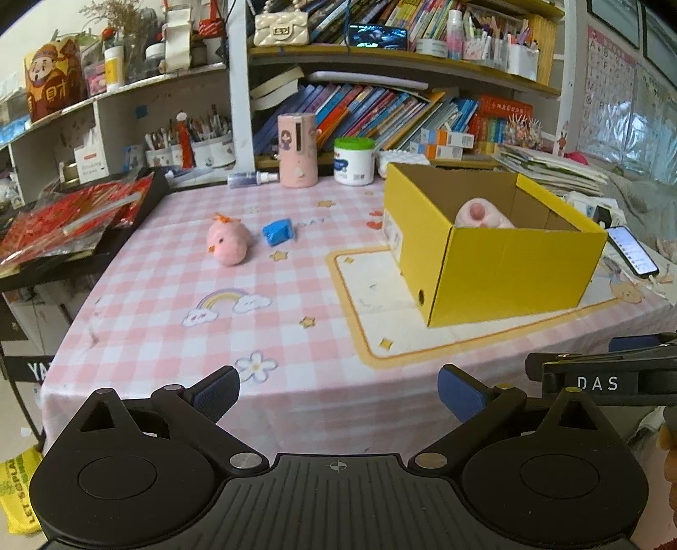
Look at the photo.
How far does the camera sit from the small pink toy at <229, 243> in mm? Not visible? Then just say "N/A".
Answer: 393 millimetres.
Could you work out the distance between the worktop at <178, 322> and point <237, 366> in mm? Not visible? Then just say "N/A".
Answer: 104 millimetres.
